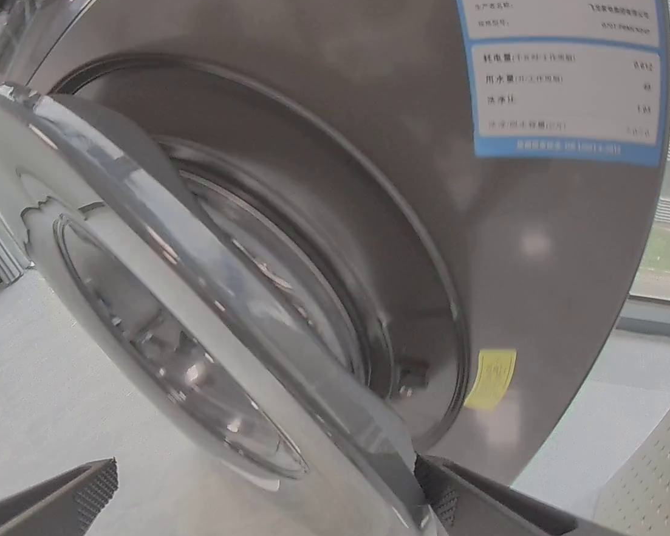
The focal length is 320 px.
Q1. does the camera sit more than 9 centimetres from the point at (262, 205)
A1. Yes.

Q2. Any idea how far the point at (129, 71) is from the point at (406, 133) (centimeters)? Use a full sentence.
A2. The straight-line distance between the point at (129, 71) and the point at (406, 133) is 13.2 centimetres.

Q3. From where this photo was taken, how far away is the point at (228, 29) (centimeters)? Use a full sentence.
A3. In camera coordinates, the point at (228, 29) has a depth of 10.0 centimetres.

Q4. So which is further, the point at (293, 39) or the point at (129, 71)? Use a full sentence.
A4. Of the point at (293, 39) and the point at (129, 71), the one farther from the camera is the point at (129, 71).

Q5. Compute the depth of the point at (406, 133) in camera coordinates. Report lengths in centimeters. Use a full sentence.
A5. The image puts the point at (406, 133) at a depth of 10.9 centimetres.

